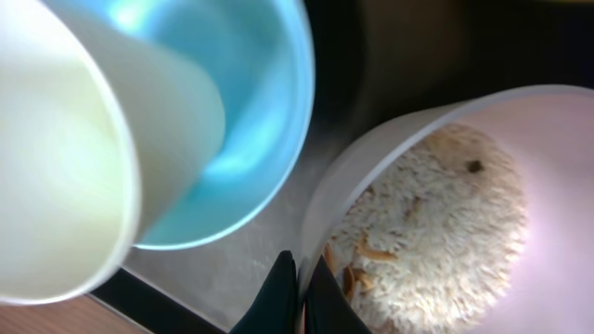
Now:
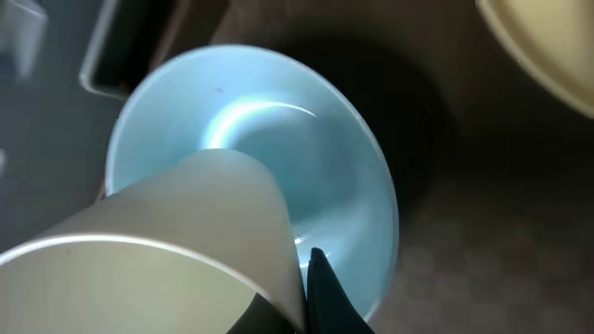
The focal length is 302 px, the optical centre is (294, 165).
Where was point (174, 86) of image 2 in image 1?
out of view
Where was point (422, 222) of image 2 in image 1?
[334, 106]
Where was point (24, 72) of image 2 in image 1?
out of view
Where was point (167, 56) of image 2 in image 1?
out of view
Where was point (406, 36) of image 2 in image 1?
out of view
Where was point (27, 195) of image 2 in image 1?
out of view
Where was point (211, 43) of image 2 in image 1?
out of view
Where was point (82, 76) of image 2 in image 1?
out of view
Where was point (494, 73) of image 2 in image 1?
out of view
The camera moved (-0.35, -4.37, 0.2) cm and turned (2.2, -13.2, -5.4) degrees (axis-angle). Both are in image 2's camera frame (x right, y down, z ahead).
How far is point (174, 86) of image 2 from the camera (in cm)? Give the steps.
In image 1: out of view, so can't triangulate
Estimated depth ≈ 11.5 cm
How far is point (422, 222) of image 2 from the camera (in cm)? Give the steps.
In image 1: (334, 106)
Lens distortion: small
Corrected for the turn = (334, 106) rotated by (-2.2, 13.2, 5.4) degrees = (413, 122)
Parallax in y = 122 - 222 = -100 px
Pixels from centre = 122 - 165 = -43 px
Depth = (focal length * move down - pixels from centre * move ahead) / parallax = (302 * (-4.37) - (-43) * 0.2) / (-100) = (-1319.74 - (-8.6)) / (-100) = -1311.14 / (-100) = 13.1 cm
